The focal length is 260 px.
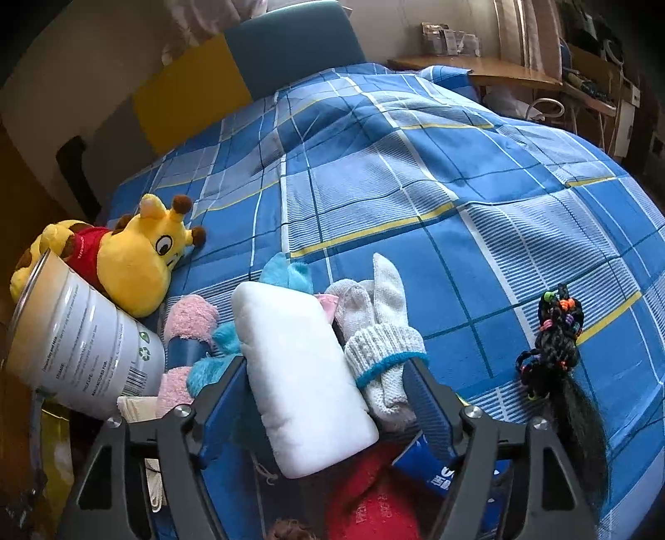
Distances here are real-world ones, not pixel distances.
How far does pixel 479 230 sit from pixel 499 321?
86mm

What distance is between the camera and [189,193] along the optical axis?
1.387 ft

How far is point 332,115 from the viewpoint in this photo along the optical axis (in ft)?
1.093

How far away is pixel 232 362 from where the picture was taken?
0.335ft

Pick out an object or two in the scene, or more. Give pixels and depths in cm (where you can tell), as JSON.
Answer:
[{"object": "white foam block", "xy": [298, 366], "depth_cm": 10.5}, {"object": "blue plush", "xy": [286, 269]}, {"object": "black braided hairpiece", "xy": [552, 357]}, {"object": "large tin", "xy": [78, 332]}, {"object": "pink sock", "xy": [188, 316], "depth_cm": 19.5}, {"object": "red cloth", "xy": [370, 498], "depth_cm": 10.2}]

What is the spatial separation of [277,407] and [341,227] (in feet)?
0.621

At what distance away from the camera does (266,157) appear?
387 mm

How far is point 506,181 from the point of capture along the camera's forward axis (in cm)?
21.4

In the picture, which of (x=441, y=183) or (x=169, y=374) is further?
(x=441, y=183)

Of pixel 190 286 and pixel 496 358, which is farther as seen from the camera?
pixel 190 286

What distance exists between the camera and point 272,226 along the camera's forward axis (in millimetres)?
276

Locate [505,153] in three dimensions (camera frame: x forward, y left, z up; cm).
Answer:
(23.8, -23.4, 17.9)

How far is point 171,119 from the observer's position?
0.566 m

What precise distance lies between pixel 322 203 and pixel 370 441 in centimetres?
23.7

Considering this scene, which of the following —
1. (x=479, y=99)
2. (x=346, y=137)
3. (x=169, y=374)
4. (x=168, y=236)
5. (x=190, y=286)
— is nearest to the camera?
(x=169, y=374)

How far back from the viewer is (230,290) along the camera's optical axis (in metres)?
0.244

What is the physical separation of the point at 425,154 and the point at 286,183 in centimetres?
18.3

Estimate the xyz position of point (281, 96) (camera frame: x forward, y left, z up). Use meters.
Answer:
(0.488, 0.113, 0.476)
